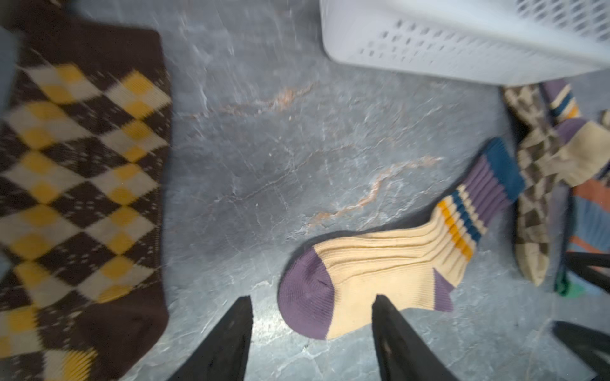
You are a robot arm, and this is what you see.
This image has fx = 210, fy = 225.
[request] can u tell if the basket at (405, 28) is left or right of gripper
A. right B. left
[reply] A
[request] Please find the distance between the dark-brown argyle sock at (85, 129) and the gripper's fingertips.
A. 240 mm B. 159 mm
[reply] B
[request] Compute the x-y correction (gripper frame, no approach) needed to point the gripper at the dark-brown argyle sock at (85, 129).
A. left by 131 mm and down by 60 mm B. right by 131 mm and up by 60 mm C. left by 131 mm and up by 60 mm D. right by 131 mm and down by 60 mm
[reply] C
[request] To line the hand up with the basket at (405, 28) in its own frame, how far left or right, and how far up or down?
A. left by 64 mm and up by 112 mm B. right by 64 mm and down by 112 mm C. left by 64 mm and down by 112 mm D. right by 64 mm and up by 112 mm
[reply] D
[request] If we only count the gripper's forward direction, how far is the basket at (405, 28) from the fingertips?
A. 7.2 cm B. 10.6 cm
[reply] B
